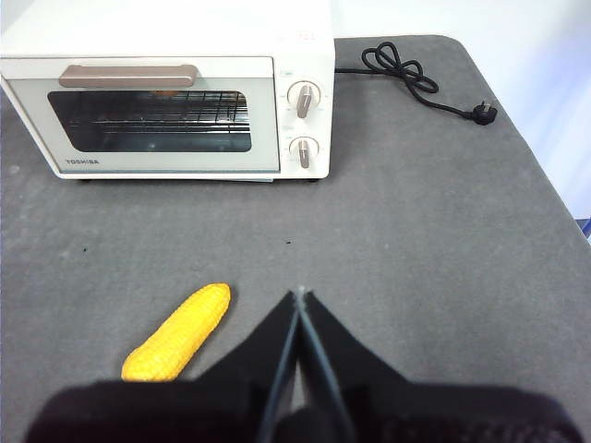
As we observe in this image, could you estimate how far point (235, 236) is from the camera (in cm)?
52.5

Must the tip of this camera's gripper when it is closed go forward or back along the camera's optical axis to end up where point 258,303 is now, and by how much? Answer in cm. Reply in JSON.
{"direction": "forward", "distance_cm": 33.0}

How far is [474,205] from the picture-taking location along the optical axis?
1.845ft

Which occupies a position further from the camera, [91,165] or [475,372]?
[91,165]

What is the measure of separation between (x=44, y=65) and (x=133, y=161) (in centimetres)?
14.5

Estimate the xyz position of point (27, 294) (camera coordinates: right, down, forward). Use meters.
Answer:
(-0.309, 0.084, 0.468)

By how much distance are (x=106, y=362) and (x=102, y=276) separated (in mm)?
107

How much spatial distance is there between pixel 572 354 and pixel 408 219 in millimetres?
229

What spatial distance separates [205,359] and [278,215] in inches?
8.13

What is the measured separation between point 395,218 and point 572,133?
80.6cm

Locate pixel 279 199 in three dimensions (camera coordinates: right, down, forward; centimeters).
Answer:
(-3.3, -2.8, 56.7)

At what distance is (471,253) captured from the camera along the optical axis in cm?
51.1

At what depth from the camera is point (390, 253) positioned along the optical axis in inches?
20.10

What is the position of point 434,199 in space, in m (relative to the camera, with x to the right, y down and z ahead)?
(0.179, -0.028, 0.569)

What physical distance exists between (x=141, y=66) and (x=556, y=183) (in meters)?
1.19

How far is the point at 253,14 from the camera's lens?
475 millimetres

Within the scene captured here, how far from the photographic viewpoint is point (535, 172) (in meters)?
0.61

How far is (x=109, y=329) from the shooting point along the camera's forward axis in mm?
441

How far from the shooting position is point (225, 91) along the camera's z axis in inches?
18.05

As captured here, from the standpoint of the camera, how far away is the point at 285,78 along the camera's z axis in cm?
44.3

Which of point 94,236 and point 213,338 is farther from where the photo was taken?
point 94,236

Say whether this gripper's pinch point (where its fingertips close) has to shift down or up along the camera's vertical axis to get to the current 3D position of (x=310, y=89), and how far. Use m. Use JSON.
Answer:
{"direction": "up", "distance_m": 0.167}

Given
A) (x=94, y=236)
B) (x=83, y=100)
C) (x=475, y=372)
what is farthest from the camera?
(x=94, y=236)

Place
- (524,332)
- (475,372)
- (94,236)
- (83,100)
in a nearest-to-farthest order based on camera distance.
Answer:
(475,372) < (524,332) < (83,100) < (94,236)

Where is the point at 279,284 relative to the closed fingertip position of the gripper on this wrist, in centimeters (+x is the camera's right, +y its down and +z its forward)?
(-2.7, 4.9, 34.5)

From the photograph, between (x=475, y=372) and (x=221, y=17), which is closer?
(x=475, y=372)

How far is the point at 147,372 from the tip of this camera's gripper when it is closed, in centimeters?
29.6
